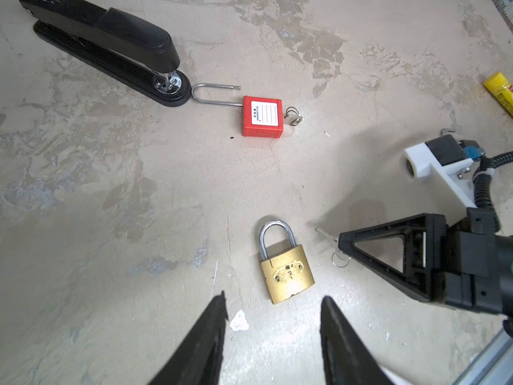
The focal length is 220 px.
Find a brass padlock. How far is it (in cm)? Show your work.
Position in the image: (286, 270)
Endpoints: (261, 266), (304, 252)
Apparent span = sqrt((304 - 261)**2 + (266 - 252)**2) = 45 px
True span ~ 4.6 cm
Distance from the camera = focal length * true span / apparent span = 220 * 4.6 / 45 = 22.5 cm
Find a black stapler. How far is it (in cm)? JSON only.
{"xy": [124, 46], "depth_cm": 18.8}
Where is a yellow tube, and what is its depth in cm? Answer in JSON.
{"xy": [500, 87], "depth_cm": 38.0}
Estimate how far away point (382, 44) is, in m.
0.353
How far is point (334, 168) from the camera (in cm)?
27.5
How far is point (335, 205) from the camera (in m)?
0.263
